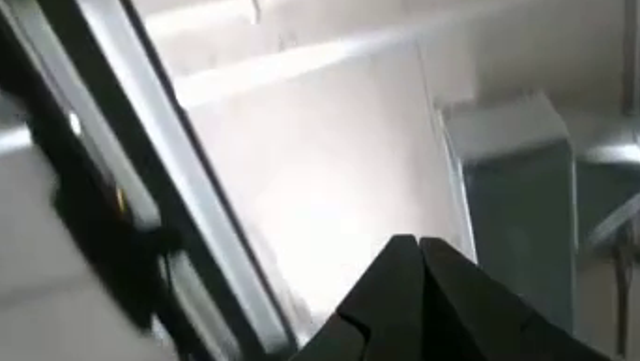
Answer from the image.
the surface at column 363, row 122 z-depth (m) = 1.25
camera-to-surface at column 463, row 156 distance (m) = 1.18
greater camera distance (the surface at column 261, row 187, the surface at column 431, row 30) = surface at column 261, row 187
